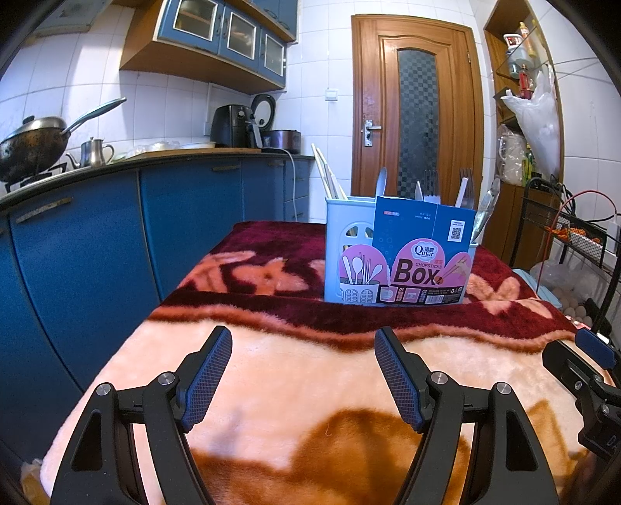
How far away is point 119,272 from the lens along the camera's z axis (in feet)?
1.593

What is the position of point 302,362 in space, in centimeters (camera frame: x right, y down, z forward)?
(-0.2, 7.7, 18.1)

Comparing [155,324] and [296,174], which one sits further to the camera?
[296,174]

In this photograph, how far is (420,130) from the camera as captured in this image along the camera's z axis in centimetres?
118.4

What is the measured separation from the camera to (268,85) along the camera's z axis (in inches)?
49.95

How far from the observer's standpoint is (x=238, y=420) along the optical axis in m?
0.129

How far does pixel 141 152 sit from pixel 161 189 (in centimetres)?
36.3

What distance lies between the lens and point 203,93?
1079 millimetres

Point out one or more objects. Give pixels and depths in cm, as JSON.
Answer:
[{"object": "desk", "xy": [271, 373], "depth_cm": 17.0}, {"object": "pale blue plastic holder", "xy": [349, 248], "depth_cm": 24.1}]

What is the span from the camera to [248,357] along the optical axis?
18.4 centimetres

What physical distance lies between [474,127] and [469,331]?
1523mm

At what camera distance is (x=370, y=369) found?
172 mm

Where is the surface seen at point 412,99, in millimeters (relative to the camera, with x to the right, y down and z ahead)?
(666, -1034, 1114)

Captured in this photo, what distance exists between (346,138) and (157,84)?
1.198 meters

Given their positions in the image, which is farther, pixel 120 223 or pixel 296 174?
pixel 296 174

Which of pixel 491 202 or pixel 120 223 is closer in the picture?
pixel 491 202

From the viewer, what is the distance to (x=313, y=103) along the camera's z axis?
1.362m

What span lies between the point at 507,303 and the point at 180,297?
430 mm
